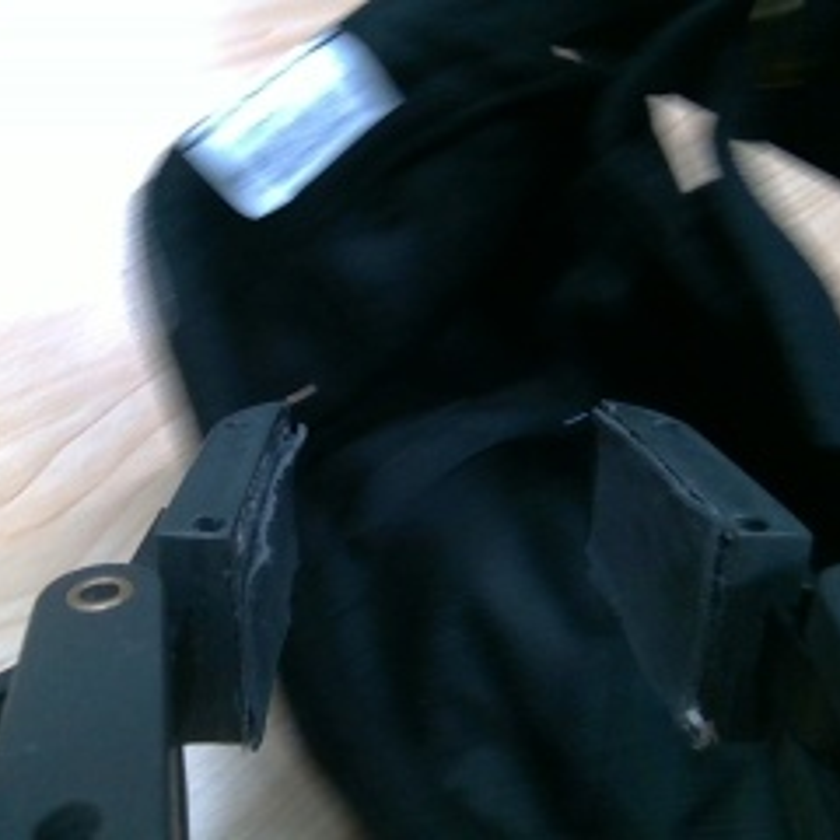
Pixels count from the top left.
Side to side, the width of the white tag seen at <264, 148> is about 0.018 metres.
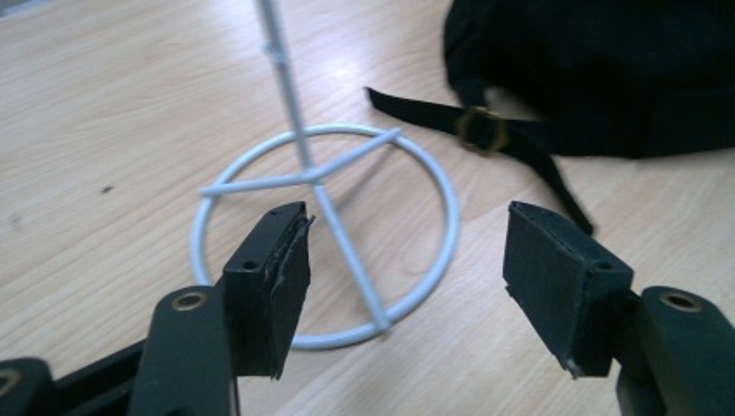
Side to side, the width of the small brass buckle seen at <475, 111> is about 0.027 metres.
